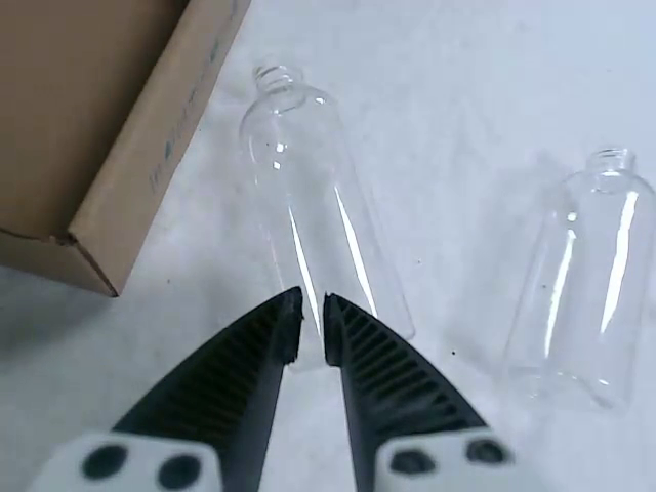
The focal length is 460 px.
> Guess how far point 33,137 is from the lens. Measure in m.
0.170m
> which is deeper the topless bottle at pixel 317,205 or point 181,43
the topless bottle at pixel 317,205
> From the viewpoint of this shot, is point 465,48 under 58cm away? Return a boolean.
true
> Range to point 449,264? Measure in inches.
7.9in
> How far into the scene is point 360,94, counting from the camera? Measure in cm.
21.7cm
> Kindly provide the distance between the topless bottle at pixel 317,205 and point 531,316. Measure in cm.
10.5cm
